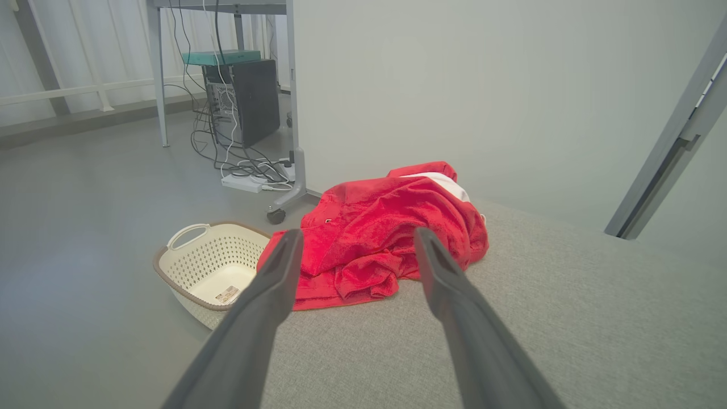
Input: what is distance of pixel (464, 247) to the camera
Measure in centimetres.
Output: It's 28.0 centimetres away.
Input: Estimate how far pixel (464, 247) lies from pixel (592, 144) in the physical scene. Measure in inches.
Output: ~22.5 inches
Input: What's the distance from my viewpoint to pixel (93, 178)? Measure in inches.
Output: Around 47.2 inches.
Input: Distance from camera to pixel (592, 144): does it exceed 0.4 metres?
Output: Yes.
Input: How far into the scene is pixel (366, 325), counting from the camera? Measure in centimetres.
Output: Roughly 26.7 centimetres.
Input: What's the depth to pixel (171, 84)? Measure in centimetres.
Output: I'd estimate 185.5 centimetres.
